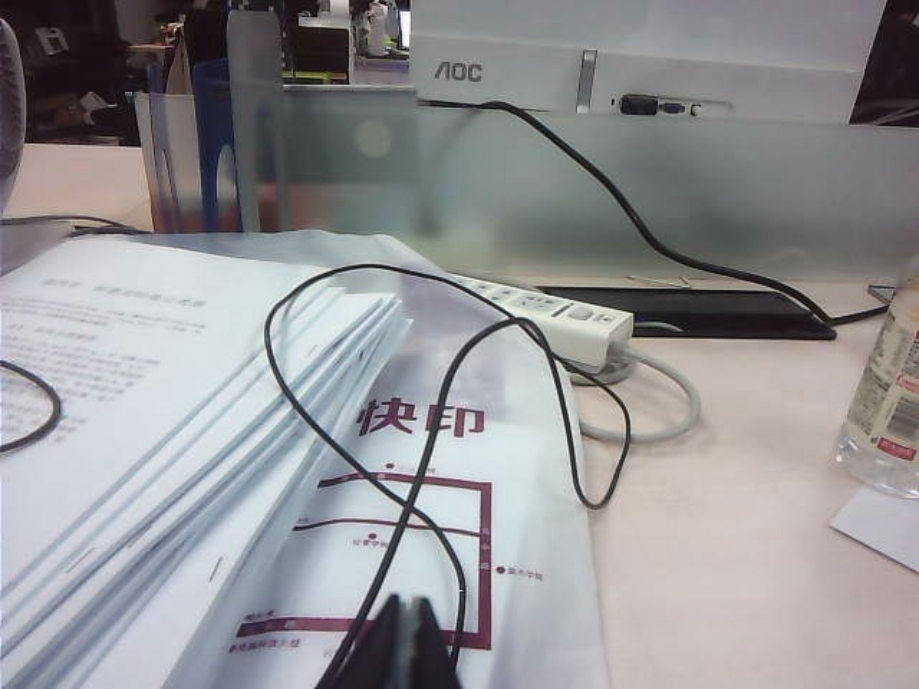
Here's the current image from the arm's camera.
For the slowest grab of the bottle at (879, 437), should the gripper parked at the left or right edge of the picture be used?
Answer: left
Would nudging the camera rightward bring the bottle at (879, 437) closer to the middle of the view?
Answer: yes
